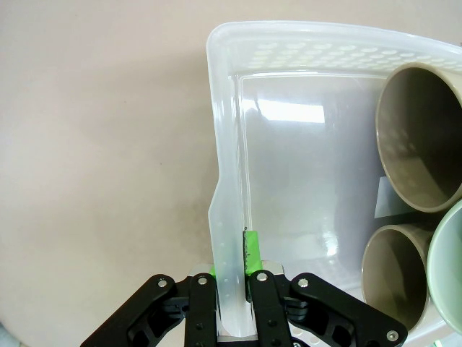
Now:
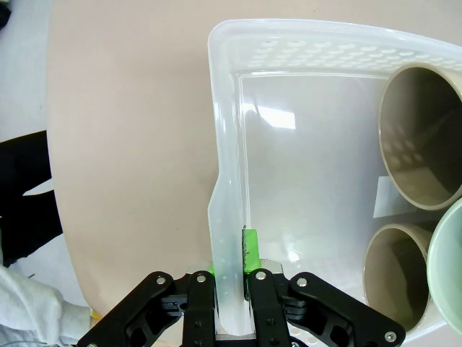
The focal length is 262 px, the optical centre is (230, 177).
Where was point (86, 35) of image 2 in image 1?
out of view
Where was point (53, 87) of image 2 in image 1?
out of view
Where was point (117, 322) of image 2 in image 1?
on the gripper
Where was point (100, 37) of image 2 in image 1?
out of view
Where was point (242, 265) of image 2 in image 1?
moved
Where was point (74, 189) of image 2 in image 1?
out of view
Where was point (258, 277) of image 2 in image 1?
on the gripper
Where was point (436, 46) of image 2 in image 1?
on the gripper
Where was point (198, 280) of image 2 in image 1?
on the gripper
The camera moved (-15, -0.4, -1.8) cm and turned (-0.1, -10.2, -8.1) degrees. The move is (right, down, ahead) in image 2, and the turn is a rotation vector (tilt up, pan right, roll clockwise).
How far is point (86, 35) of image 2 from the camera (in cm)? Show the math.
Same point in image 1: out of view, so can't triangulate
Depth by eye: about 24.7 cm
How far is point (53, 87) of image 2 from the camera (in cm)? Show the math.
Same point in image 1: out of view, so can't triangulate
Depth by eye: about 27.9 cm
